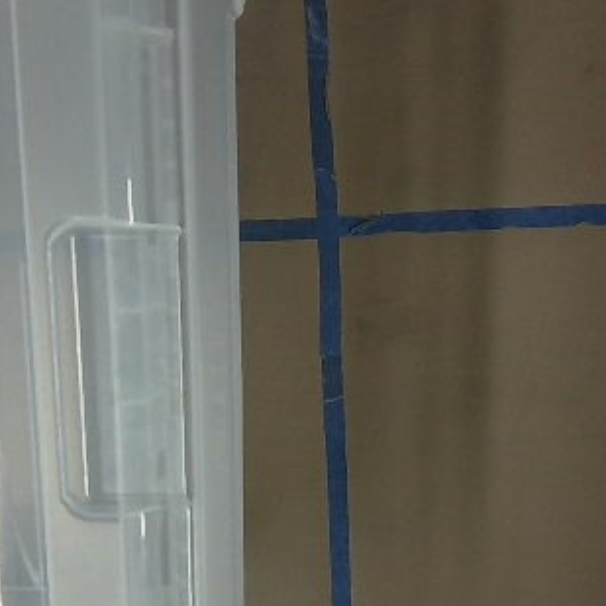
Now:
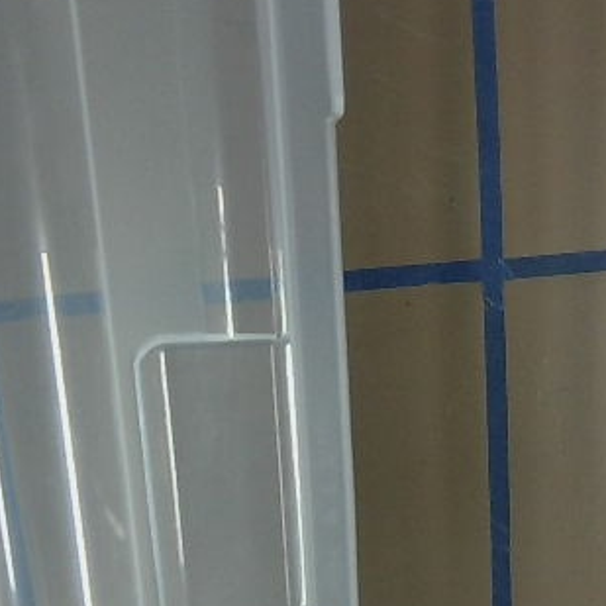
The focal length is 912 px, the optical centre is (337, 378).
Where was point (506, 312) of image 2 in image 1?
out of view
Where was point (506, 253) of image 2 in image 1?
out of view
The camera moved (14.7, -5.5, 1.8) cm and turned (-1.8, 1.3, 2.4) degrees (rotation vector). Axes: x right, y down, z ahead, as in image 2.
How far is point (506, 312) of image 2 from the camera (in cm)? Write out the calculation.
Same point in image 1: out of view, so can't triangulate
Depth ≈ 42.7 cm
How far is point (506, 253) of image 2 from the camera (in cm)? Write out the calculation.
Same point in image 1: out of view, so can't triangulate
Depth ≈ 42.0 cm
